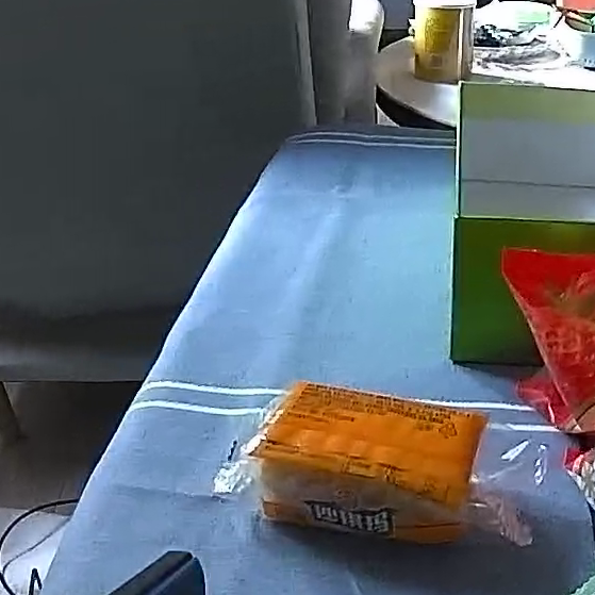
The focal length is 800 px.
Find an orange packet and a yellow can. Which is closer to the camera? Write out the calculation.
Orange packet: pixel (374, 461), depth ≈ 24.7 cm
Yellow can: pixel (443, 35), depth ≈ 102.3 cm
Depths: 24.7 < 102.3
Closer to the camera: orange packet
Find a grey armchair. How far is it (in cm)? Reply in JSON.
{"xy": [65, 94], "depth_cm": 61.6}
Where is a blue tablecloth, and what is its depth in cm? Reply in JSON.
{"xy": [331, 264], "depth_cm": 42.2}
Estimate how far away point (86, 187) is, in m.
0.73
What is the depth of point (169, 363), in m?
0.35
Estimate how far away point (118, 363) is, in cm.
93.4
